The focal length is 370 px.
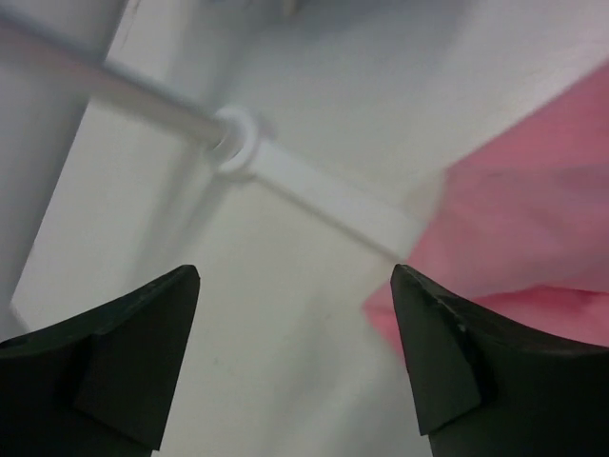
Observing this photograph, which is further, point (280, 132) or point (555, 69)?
point (280, 132)

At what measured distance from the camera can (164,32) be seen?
37.2 cm

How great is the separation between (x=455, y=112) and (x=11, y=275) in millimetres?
599

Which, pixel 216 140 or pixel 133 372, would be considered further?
pixel 216 140

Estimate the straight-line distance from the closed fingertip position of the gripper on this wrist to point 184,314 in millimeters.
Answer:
44

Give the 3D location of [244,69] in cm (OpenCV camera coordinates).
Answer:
(-5.6, -14.5, 32.7)

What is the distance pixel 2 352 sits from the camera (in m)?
0.07

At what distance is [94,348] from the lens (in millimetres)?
80

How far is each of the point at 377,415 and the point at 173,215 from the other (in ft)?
0.83

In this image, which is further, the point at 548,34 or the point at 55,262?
the point at 55,262

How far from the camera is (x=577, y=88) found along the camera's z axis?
218 mm

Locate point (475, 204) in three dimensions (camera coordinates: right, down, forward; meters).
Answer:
(0.107, -0.019, 0.236)

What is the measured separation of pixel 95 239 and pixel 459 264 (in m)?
0.38

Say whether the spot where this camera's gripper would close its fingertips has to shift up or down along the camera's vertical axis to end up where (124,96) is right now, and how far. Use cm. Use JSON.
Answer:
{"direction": "up", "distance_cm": 9.3}

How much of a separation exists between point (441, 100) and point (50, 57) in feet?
0.74

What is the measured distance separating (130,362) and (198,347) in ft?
0.87

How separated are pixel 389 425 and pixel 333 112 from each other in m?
0.24

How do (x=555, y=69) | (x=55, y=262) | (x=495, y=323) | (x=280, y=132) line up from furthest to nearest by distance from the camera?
1. (x=55, y=262)
2. (x=280, y=132)
3. (x=555, y=69)
4. (x=495, y=323)

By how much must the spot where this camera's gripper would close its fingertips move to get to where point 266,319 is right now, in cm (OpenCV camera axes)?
(-2.8, 5.5, 16.3)

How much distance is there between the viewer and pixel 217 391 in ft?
1.10

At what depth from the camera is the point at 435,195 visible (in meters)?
0.25

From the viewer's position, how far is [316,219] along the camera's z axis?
293 millimetres

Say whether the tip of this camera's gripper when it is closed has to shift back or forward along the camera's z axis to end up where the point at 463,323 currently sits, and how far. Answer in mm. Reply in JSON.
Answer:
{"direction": "back", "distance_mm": 64}

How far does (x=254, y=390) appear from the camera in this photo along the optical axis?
316 millimetres

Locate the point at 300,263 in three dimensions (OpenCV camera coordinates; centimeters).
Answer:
(-0.6, 2.4, 29.9)

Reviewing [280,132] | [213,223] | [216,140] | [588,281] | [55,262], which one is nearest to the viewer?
[588,281]

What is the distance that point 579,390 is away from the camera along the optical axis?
5.1 centimetres
